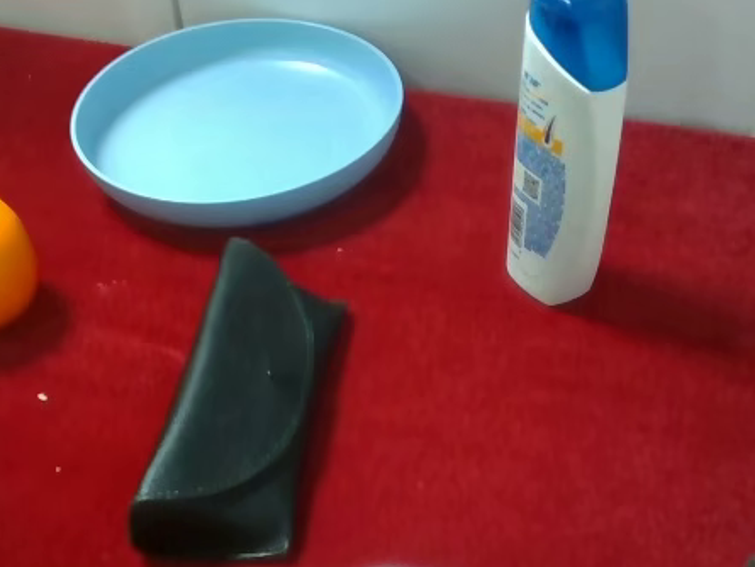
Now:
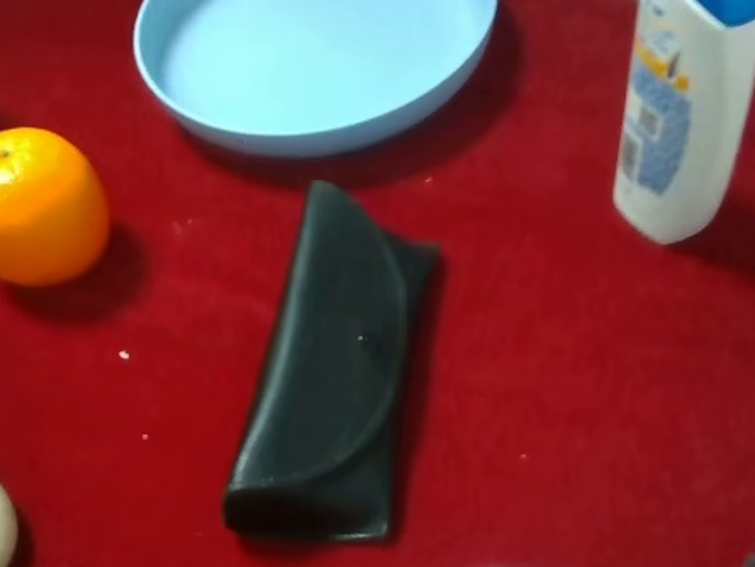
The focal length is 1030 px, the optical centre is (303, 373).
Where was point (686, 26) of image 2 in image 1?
[558, 93]
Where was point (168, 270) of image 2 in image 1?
[91, 323]
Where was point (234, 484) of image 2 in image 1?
[140, 496]
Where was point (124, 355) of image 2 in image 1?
[43, 397]
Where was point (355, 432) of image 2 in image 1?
[260, 453]
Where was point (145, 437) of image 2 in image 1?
[57, 469]
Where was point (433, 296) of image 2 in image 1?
[340, 346]
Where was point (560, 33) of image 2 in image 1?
[460, 133]
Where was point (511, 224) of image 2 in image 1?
[413, 287]
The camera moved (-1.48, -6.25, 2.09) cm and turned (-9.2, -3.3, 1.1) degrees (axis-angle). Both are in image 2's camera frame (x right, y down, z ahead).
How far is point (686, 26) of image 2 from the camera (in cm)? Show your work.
In image 1: (558, 93)
Lens distortion: small
Without the rotation = (558, 93) rotated by (9.2, 3.3, -1.1) degrees = (632, -107)
Parallax in y = -107 − 26 = -133 px
Pixels from centre = -107 − 373 = -480 px
Depth = (focal length × move down − pixels from centre × move ahead) / parallax = (1030 × (-6.25) − (-480) × 2.09) / (-133) = (-6437.5 − (-1003.2)) / (-133) = -5434.3 / (-133) = 40.9 cm
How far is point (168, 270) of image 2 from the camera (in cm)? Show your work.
In image 1: (91, 323)
Lens distortion: small
Without the rotation = (91, 323) rotated by (9.2, 3.3, -1.1) degrees = (146, 159)
Parallax in y = 159 − 270 = -111 px
Pixels from centre = 159 − 373 = -214 px
Depth = (focal length × move down − pixels from centre × move ahead) / parallax = (1030 × (-6.25) − (-214) × 2.09) / (-111) = (-6437.5 − (-447.26)) / (-111) = -5990.24 / (-111) = 54.0 cm
